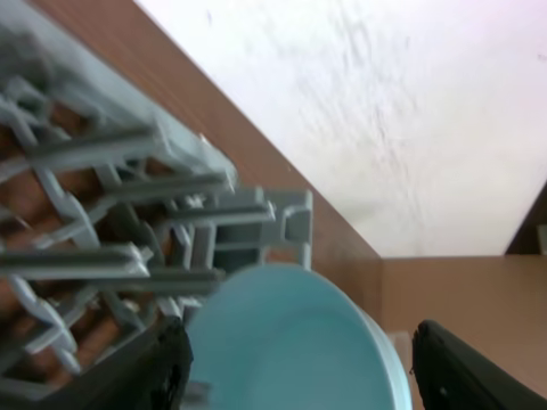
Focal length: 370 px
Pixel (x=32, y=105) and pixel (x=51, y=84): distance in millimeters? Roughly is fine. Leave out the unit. 15
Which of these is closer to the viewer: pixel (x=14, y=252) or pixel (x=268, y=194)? pixel (x=14, y=252)
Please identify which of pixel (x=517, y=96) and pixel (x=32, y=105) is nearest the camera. pixel (x=32, y=105)
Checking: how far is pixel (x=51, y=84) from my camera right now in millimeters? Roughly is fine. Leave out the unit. 199
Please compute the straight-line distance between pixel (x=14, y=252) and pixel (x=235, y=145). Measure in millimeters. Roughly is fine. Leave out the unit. 258
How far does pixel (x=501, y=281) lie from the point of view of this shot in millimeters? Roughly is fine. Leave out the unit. 1019
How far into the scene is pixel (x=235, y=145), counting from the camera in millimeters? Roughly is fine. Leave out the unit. 402
